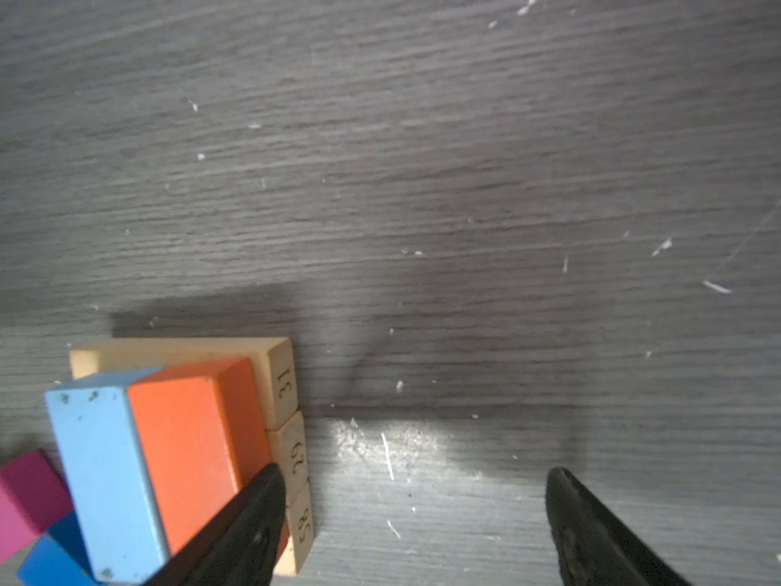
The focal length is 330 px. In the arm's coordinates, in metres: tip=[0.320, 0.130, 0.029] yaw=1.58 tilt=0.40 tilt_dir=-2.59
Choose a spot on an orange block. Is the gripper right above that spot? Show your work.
Orange block: at (195, 404)
Spot straight below the gripper: (426, 445)
Gap right in the image ≈ -0.061 m
Gap up in the image ≈ 0.022 m
Image right, in the arm's axes = (cos(yaw), sin(yaw)) = (cos(1.58), sin(1.58)) = (-0.009, 1.000)
Image up, in the arm's axes = (-sin(yaw), cos(yaw)) = (-1.000, -0.009)
Move = gap right · image right + gap up · image up = -0.061 · (-0.009, 1.000) + 0.022 · (-1.000, -0.009) = (-0.021, -0.061) m
New position = tip + move = (0.320, 0.130) + (-0.021, -0.061) = (0.299, 0.069) m
Distance to move = √((-0.021)² + (-0.061)²) = 0.065 m
Lined up (within 0.02 m)? 0.065 ≥ 0.02, so no
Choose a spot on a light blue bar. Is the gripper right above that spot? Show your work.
Light blue bar: at (88, 406)
Spot straight below the gripper: (426, 445)
Gap right in the image ≈ -0.097 m
Gap up in the image ≈ 0.019 m
Image right, in the arm's axes = (cos(yaw), sin(yaw)) = (cos(1.58), sin(1.58)) = (-0.009, 1.000)
Image up, in the arm's axes = (-sin(yaw), cos(yaw)) = (-1.000, -0.009)
Move = gap right · image right + gap up · image up = -0.097 · (-0.009, 1.000) + 0.019 · (-1.000, -0.009) = (-0.018, -0.097) m
New position = tip + move = (0.320, 0.130) + (-0.018, -0.097) = (0.302, 0.033) m
Distance to move = √((-0.018)² + (-0.097)²) = 0.099 m
Lined up (within 0.02 m)? 0.099 ≥ 0.02, so no
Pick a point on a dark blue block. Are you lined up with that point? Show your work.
Dark blue block: at (55, 564)
Spot straight below the gripper: (426, 445)
Gap right in the image ≈ -0.148 m
Gap up in the image ≈ -0.056 m
Image right, in the arm's axes = (cos(yaw), sin(yaw)) = (cos(1.58), sin(1.58)) = (-0.009, 1.000)
Image up, in the arm's axes = (-sin(yaw), cos(yaw)) = (-1.000, -0.009)
Move = gap right · image right + gap up · image up = -0.148 · (-0.009, 1.000) + (-0.056) · (-1.000, -0.009) = (0.057, -0.147) m
New position = tip + move = (0.320, 0.130) + (0.057, -0.147) = (0.377, -0.017) m
Distance to move = √(0.057² + (-0.147)²) = 0.158 m
Lined up (within 0.02 m)? 0.158 ≥ 0.02, so no
